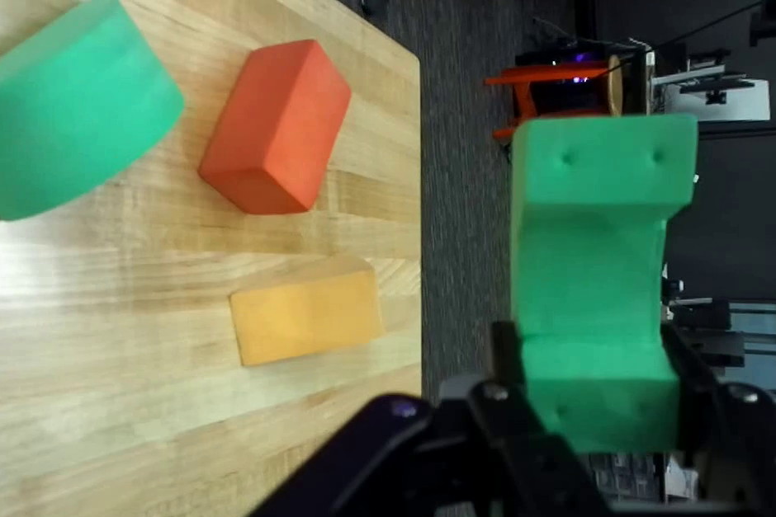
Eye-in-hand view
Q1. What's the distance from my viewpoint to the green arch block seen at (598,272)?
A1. 15.1 centimeters

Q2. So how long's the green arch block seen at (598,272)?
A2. 7.9 centimeters

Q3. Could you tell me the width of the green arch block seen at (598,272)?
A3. 3.8 centimeters

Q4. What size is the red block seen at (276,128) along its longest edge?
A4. 8.5 centimeters

